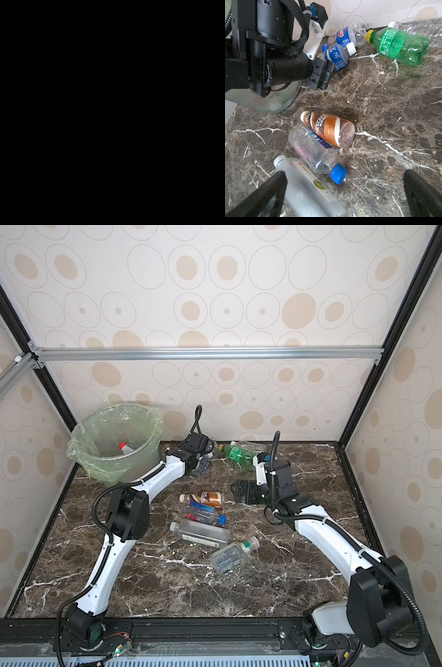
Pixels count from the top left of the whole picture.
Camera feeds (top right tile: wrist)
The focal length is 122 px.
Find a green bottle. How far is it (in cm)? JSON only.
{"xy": [400, 44], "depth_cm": 27.5}
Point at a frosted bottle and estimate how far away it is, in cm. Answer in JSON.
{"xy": [306, 187], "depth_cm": 24.4}
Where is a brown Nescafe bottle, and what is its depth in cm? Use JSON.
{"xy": [329, 128], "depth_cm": 25.5}
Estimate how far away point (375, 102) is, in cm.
30.5
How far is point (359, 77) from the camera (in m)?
0.351
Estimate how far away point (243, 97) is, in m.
0.334
